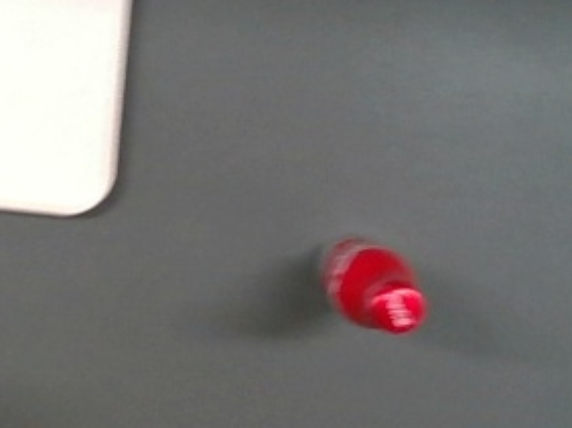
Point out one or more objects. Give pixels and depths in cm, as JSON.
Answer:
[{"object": "red cap", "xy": [404, 311], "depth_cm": 43.6}]

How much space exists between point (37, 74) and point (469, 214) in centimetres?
35.5

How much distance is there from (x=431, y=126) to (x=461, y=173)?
0.044 meters

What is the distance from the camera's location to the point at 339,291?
51.0 centimetres

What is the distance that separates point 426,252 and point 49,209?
300mm

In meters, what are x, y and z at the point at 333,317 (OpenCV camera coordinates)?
(0.037, 0.083, 0.627)

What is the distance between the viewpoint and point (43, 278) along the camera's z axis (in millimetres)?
608

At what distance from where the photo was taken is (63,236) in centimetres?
60.7

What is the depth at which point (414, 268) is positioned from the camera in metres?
0.630

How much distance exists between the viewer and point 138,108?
23.93 inches

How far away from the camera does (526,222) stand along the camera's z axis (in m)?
0.635

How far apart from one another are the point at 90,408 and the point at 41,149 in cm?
21.2

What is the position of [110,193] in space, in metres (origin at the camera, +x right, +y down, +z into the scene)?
(-0.138, -0.016, 0.609)

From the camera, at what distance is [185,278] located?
2.023 feet

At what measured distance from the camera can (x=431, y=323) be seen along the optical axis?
63.3cm
